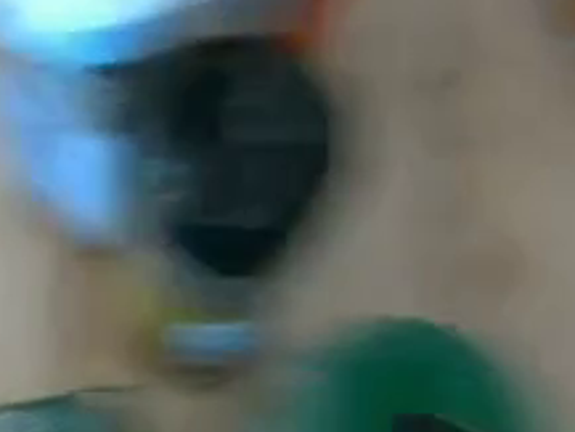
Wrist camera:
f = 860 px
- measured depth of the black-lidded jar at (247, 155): 16 cm
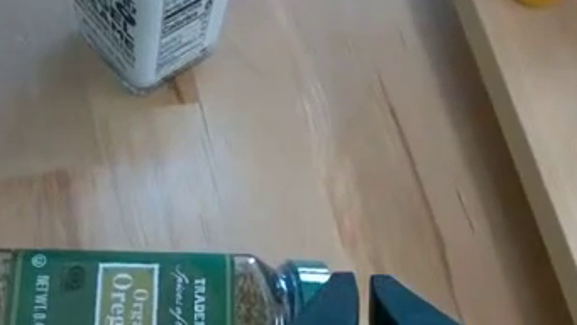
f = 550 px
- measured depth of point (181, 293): 16 cm
